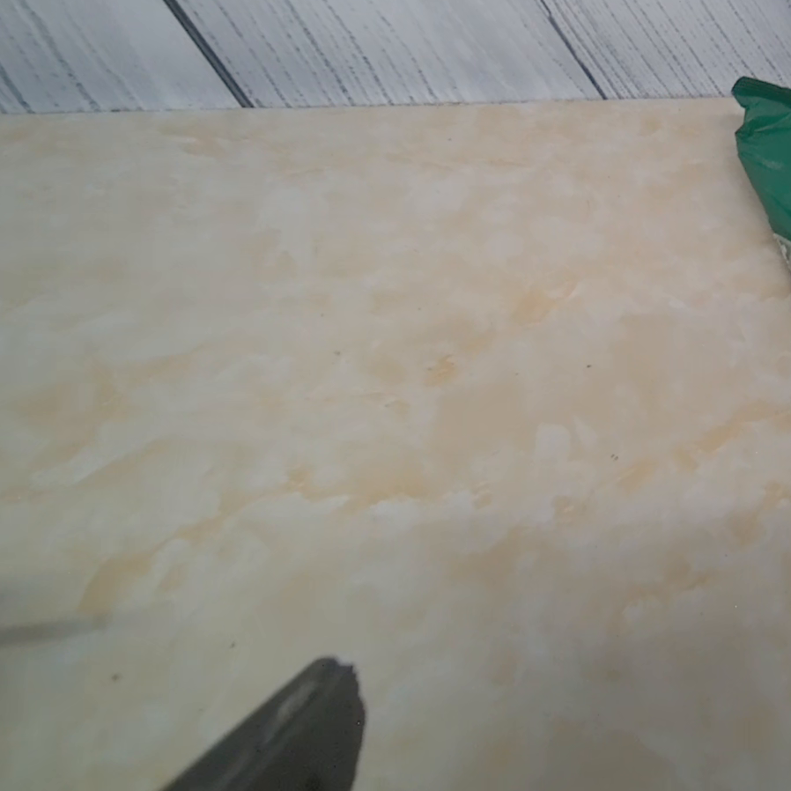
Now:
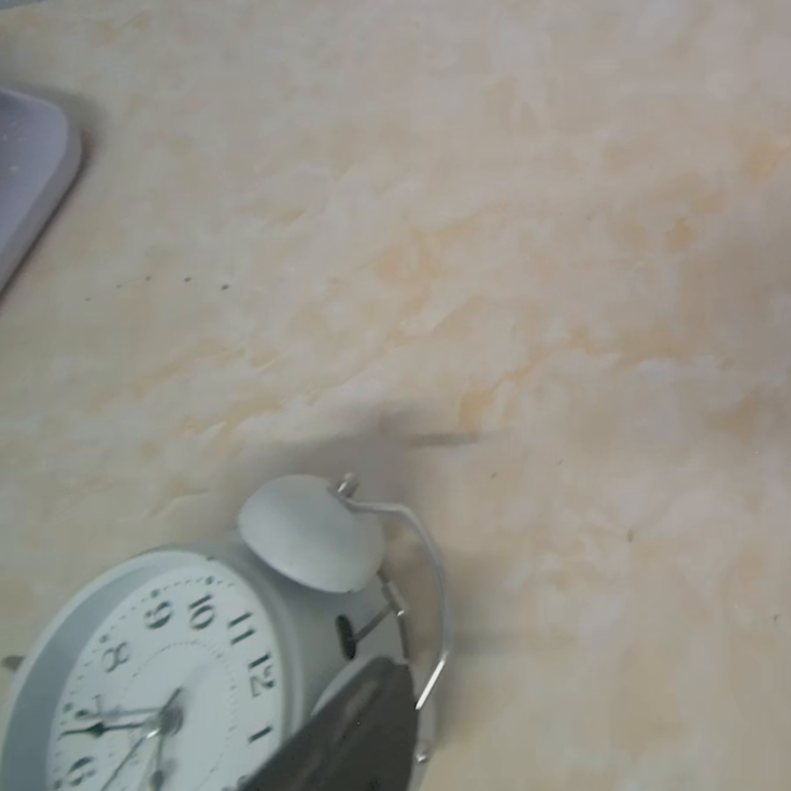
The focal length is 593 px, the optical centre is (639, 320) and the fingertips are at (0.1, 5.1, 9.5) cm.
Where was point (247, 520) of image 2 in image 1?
out of view
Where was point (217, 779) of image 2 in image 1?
out of view
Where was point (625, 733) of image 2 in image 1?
out of view
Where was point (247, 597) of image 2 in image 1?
out of view
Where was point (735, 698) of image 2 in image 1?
out of view
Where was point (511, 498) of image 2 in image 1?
[135, 711]
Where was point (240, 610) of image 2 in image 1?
out of view
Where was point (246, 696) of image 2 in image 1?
out of view
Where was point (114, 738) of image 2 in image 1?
out of view
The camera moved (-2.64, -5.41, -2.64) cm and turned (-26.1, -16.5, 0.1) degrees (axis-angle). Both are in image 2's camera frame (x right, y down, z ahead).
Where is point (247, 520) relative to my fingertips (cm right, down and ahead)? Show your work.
In image 1: out of view, so can't triangulate
Depth by eye ≈ 19.0 cm
Right of the camera ≈ -12.6 cm
Down from the camera ≈ 6.0 cm
From the fingertips = (right, down, depth) − fingertips = (-12.6, 6.0, 19.0) − (0.1, 5.1, 9.5) = (-12.7, 0.9, 9.5) cm
Between the fingers? no
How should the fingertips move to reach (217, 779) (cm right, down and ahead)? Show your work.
In image 1: out of view, so can't triangulate
Depth by eye ≈ 16.9 cm
Right of the camera ≈ -12.1 cm
Down from the camera ≈ 12.2 cm
From the fingertips = (right, down, depth) − fingertips = (-12.1, 12.2, 16.9) − (0.1, 5.1, 9.5) = (-12.2, 7.1, 7.4) cm
Between the fingers? no
